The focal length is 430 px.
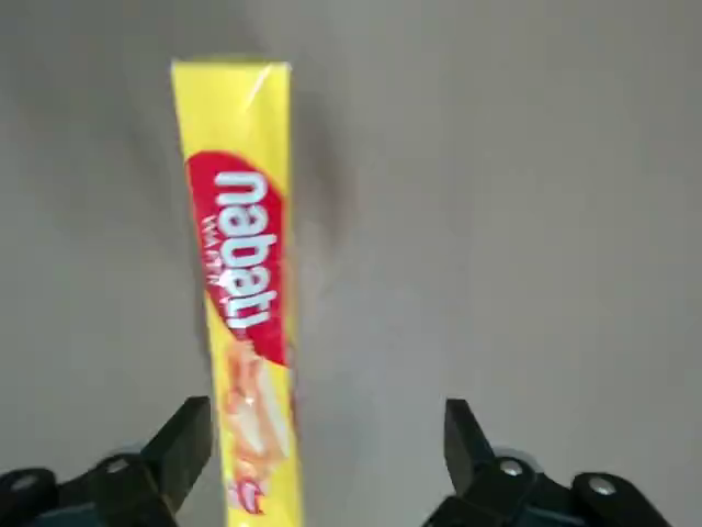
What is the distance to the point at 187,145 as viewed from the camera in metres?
0.143

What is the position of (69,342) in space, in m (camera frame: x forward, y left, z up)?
(0.239, 0.160, -0.041)

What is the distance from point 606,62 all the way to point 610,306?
0.163 meters

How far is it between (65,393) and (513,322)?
0.285m

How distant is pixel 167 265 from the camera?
0.774ft

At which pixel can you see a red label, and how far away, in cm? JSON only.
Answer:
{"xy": [244, 258], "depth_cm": 15.7}

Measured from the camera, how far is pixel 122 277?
9.19 inches

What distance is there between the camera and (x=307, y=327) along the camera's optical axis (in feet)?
0.866

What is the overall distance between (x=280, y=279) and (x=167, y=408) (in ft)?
0.509

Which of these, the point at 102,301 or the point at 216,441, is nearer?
the point at 102,301

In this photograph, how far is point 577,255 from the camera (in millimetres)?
284

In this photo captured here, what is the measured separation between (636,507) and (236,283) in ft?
0.433

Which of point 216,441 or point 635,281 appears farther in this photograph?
point 635,281

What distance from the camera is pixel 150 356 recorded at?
0.250 meters

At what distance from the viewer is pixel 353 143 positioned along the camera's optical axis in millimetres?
234

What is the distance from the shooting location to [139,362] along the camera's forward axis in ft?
0.821

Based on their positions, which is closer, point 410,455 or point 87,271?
point 87,271

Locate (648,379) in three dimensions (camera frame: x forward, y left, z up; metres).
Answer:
(0.333, -0.234, -0.087)
